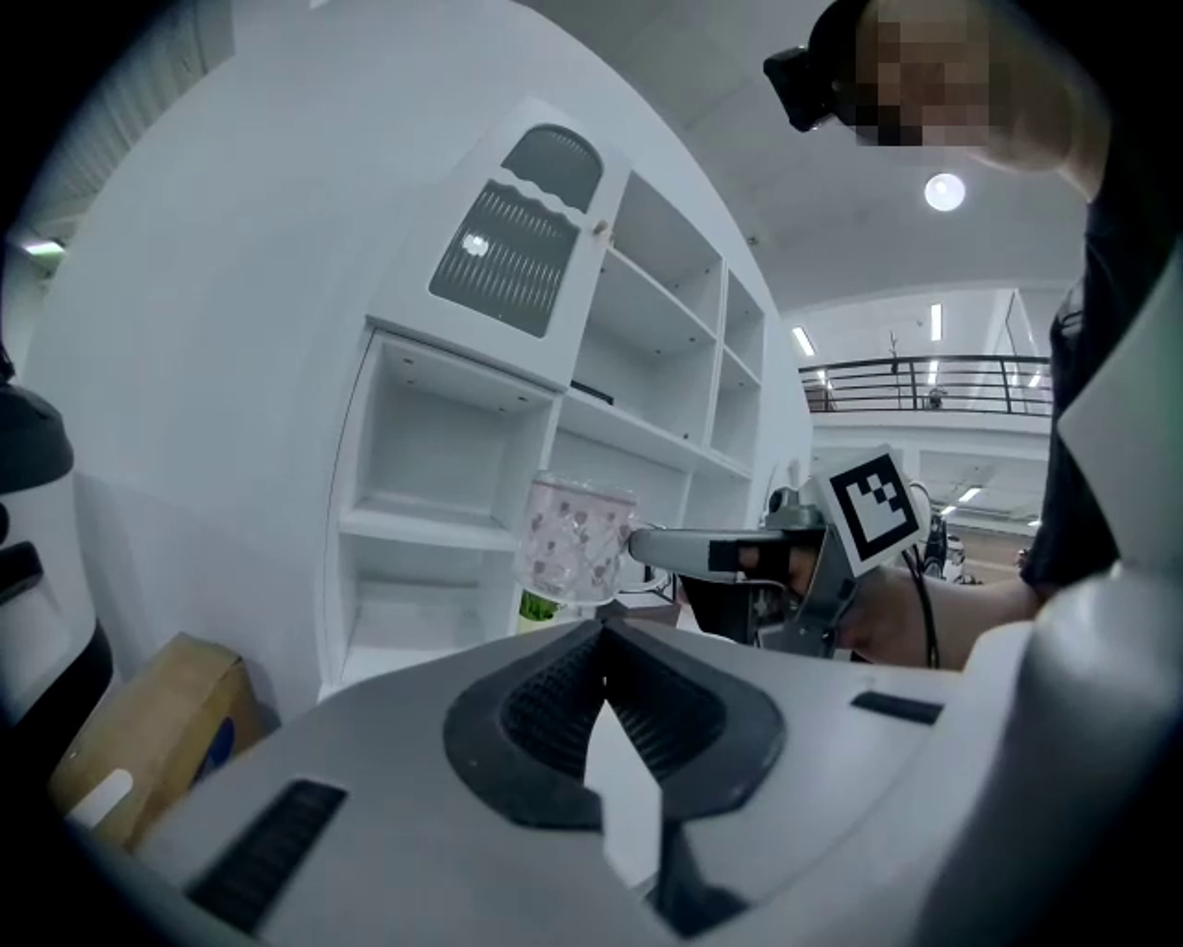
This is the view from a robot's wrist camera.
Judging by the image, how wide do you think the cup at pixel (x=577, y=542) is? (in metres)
0.071 metres.

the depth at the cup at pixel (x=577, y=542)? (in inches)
7.3 inches.

